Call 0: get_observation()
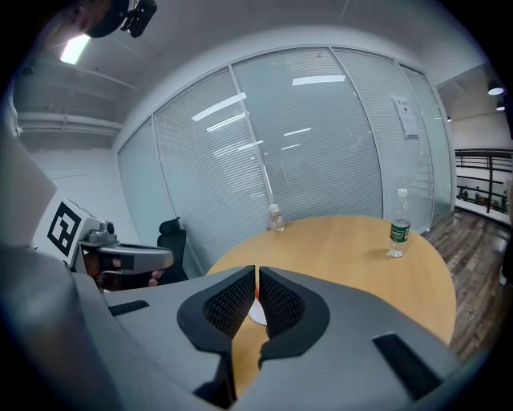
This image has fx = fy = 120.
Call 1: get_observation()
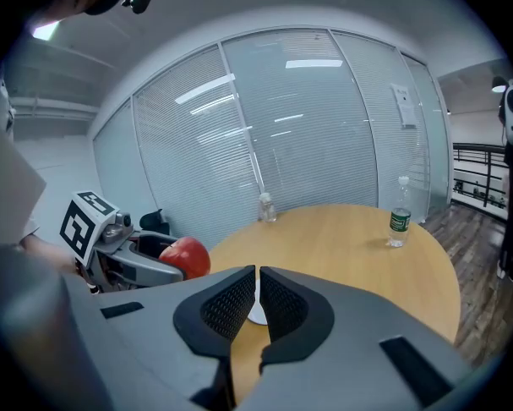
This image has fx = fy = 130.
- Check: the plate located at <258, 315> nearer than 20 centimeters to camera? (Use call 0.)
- No
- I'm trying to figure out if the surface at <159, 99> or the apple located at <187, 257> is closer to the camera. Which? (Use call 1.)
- That would be the apple located at <187, 257>.
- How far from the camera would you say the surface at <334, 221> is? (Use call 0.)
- Estimated at 66.1 centimeters.
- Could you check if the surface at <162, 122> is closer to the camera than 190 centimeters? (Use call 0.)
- Yes
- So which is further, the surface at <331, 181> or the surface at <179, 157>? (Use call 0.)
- It's the surface at <179, 157>.
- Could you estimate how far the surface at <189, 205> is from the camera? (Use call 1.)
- Depth: 107.0 centimeters.
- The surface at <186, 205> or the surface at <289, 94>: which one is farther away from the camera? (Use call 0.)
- It would be the surface at <186, 205>.
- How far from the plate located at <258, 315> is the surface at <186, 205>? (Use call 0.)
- Straight line: 119.6 centimeters.
